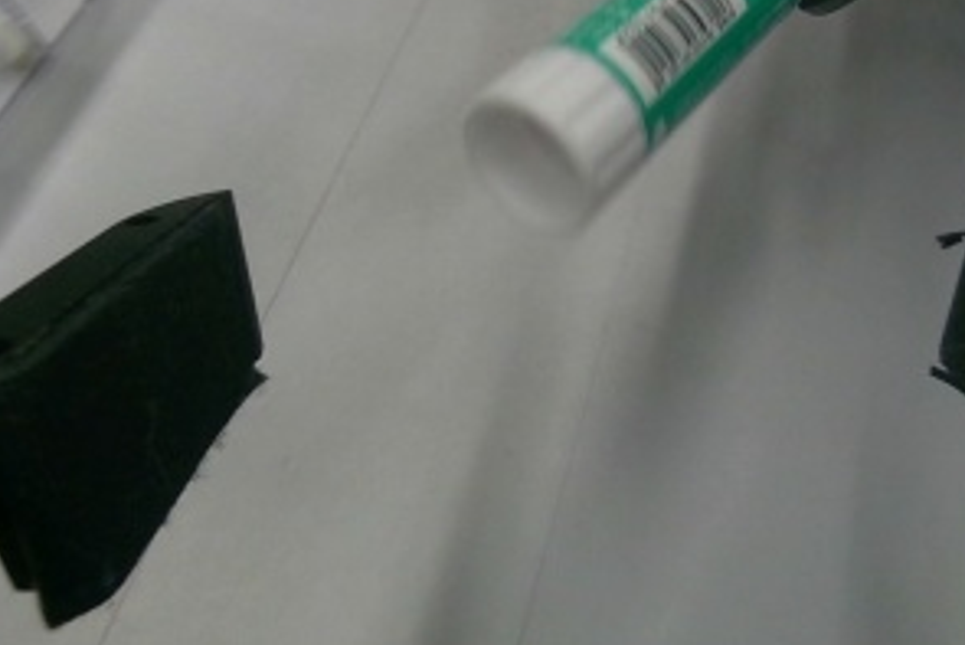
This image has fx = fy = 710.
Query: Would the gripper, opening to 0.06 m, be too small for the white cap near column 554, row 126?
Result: no
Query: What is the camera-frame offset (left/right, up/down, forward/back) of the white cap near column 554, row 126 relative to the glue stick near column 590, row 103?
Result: 0.005 m to the left, 0.004 m down, 0.002 m back
